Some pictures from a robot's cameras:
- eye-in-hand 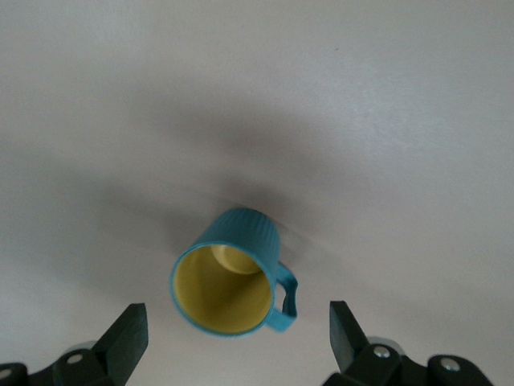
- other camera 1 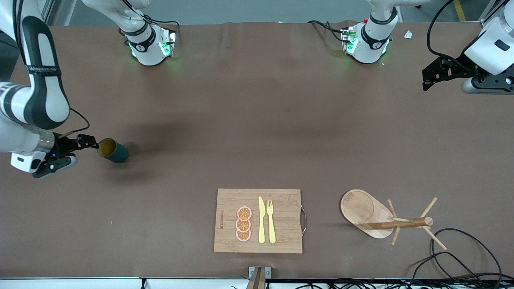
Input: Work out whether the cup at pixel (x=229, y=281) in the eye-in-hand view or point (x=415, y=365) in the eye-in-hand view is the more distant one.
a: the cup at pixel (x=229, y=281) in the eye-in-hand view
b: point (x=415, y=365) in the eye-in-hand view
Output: a
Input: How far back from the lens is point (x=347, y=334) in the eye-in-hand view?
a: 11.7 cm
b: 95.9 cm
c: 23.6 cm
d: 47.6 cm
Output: a
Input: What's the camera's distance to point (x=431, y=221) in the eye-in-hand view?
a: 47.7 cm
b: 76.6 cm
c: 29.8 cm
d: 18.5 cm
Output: c
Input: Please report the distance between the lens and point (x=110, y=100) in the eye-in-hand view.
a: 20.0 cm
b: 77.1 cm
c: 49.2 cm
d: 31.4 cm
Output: d
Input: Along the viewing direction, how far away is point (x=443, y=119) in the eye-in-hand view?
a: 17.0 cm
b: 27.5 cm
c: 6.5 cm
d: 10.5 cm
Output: b
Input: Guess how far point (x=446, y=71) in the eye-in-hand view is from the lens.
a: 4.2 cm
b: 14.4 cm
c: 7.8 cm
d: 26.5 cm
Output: d
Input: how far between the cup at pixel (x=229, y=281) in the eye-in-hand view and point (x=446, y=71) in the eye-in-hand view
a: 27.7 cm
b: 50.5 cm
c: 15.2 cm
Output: a
